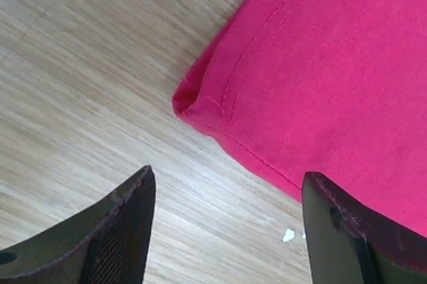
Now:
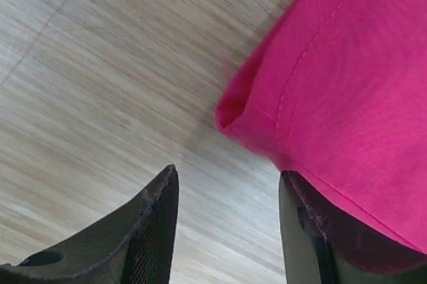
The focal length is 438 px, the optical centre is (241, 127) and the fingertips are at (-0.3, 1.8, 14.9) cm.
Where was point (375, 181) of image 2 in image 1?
[299, 158]
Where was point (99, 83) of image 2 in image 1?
[74, 77]
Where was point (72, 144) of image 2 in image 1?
[49, 129]
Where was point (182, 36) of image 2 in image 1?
[145, 39]
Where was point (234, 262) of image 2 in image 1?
[184, 229]
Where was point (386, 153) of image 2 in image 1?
[307, 136]
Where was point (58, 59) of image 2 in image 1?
[39, 56]
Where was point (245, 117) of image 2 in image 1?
[196, 105]
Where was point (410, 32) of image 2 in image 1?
[324, 40]
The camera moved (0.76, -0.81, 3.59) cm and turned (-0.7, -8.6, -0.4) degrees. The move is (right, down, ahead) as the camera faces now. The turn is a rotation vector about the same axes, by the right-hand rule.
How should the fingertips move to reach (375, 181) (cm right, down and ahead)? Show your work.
In image 1: (299, 158)
Lens distortion: small
With the camera's turn undone = (299, 158) rotated by (0.7, 8.6, 0.4) degrees = (367, 154)
Disparity in y = 154 - 181 = -27 px
Pixels from centre = 154 - 127 = 27 px
Depth = (focal length · move down - pixels from centre · move ahead) / disparity = (438 · (-0.81) - 27 · 3.59) / (-27) = (-354.78 - 96.93) / (-27) = -451.71 / (-27) = 16.7 cm
Right of the camera = (x - centre x) · depth / focal length = (375 - 241) · 16.7 / 438 = 5.1 cm
Down from the camera = (y - centre y) · depth / focal length = (181 - 127) · 16.7 / 438 = 2.1 cm
Offset = (right, down, depth) - fingertips = (5.1, 2.1, 16.7) - (-0.3, 1.8, 14.9) = (5.4, 0.3, 1.8) cm
Would the fingertips close on that exact spot? no
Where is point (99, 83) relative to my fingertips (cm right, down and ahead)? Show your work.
In image 1: (74, 77)
Lens distortion: small
With the camera's turn undone = (74, 77) rotated by (0.7, 8.6, 0.4) degrees = (146, 73)
Disparity in x = 146 - 99 = 47 px
Pixels from centre = 146 - 241 = -95 px
Depth = (focal length · move right - pixels from centre · move ahead) / disparity = (438 · 0.76 - (-95) · 3.59) / 47 = (332.88 - (-341.05)) / 47 = 673.93 / 47 = 14.3 cm
Right of the camera = (x - centre x) · depth / focal length = (99 - 241) · 14.3 / 438 = -4.6 cm
Down from the camera = (y - centre y) · depth / focal length = (83 - 127) · 14.3 / 438 = -1.4 cm
Offset = (right, down, depth) - fingertips = (-4.6, -1.4, 14.3) - (-0.3, 1.8, 14.9) = (-4.3, -3.2, -0.6) cm
Would the fingertips close on that exact spot? no
